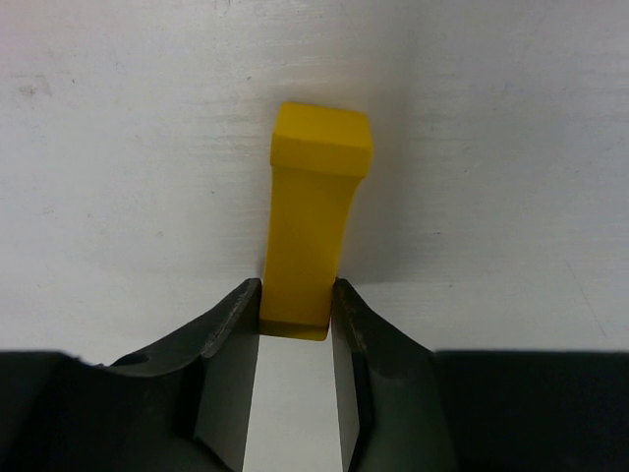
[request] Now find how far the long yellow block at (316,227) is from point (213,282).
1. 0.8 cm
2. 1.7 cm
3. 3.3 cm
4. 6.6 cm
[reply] 4
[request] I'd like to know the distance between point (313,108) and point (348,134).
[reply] 1.7 cm
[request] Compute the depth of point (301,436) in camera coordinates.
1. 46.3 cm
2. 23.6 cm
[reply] 2
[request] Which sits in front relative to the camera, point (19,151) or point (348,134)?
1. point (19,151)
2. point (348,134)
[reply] 2
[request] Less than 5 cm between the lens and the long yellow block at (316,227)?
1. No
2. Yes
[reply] 1
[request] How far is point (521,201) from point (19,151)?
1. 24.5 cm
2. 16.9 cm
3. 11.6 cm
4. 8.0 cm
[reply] 2
